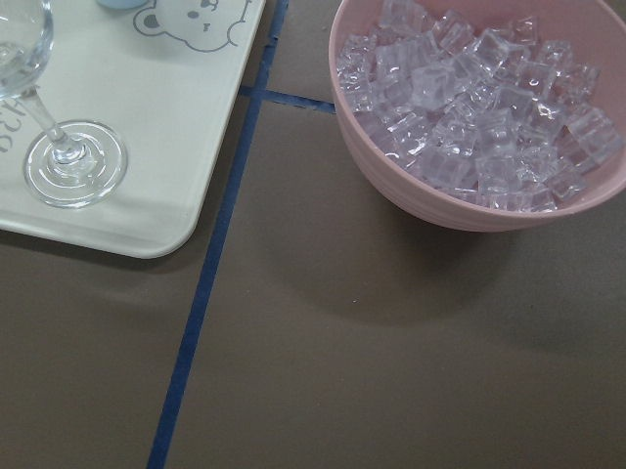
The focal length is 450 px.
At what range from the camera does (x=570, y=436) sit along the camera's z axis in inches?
11.40

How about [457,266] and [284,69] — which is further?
[284,69]

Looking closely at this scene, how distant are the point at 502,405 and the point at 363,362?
93 millimetres

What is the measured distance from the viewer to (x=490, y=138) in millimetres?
298

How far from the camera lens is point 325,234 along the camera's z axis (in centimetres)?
32.5

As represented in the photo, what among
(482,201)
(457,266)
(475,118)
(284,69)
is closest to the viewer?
(482,201)

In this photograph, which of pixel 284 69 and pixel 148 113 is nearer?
pixel 148 113

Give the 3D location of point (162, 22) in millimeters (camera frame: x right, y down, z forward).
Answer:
(-126, -180, 381)

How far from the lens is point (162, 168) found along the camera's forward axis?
33.3 centimetres

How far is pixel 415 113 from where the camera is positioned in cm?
29.6

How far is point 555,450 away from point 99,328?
299 mm

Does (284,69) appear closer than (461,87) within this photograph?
No

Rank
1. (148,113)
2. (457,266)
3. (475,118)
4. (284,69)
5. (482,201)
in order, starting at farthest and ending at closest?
(284,69)
(148,113)
(457,266)
(475,118)
(482,201)

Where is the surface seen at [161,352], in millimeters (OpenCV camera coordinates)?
(-96, 73, 289)

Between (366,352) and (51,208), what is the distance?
23.8 centimetres

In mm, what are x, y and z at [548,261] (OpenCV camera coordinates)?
(171, 18, 332)

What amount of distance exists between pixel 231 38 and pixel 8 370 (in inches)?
11.56

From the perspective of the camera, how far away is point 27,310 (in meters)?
0.291

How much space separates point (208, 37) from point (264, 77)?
0.061m

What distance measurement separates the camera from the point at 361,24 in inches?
11.98

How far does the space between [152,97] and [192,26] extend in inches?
3.03

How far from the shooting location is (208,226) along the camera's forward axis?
32.1cm

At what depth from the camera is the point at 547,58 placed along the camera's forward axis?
322 millimetres
